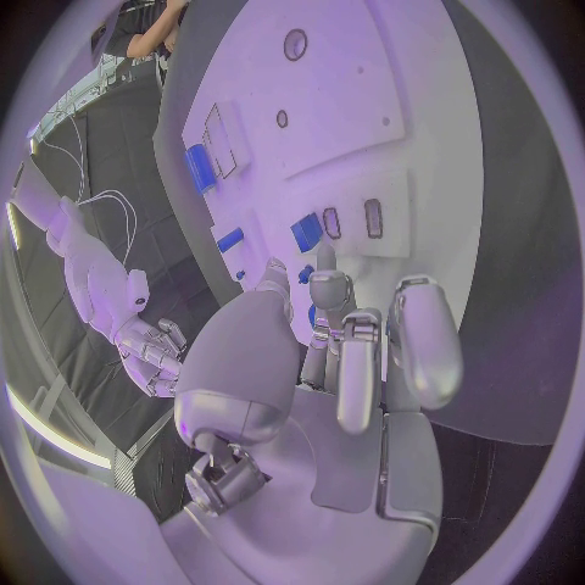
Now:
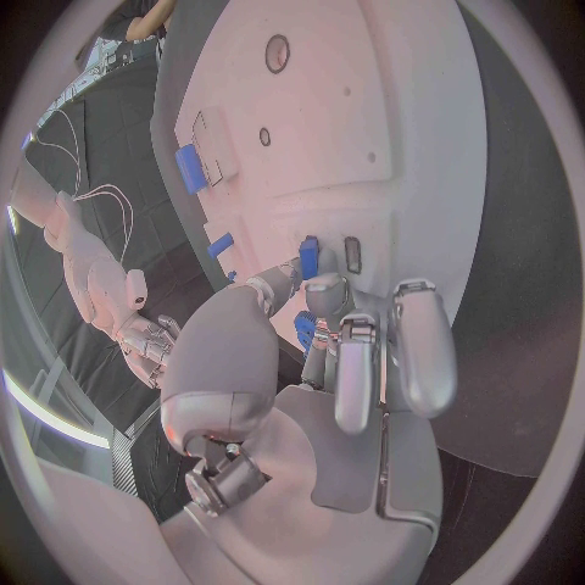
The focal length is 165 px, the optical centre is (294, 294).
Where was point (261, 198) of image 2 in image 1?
[275, 182]
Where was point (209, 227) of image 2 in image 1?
[215, 228]
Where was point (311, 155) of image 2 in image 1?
[329, 128]
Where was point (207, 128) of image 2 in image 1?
[222, 119]
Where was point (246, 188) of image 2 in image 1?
[259, 176]
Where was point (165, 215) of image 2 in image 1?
[167, 231]
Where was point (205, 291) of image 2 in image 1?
[208, 308]
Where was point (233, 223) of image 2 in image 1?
[243, 217]
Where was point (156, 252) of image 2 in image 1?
[159, 268]
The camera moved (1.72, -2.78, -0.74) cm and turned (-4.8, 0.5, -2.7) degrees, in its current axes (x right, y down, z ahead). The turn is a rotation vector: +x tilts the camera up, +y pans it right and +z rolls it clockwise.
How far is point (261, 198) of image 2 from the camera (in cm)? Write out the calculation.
Same point in image 1: (275, 182)
Lens distortion: too large to triangulate
Depth ≈ 15.4 cm
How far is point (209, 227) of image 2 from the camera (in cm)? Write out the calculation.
Same point in image 1: (215, 228)
Lens distortion: too large to triangulate
Depth ≈ 27.6 cm
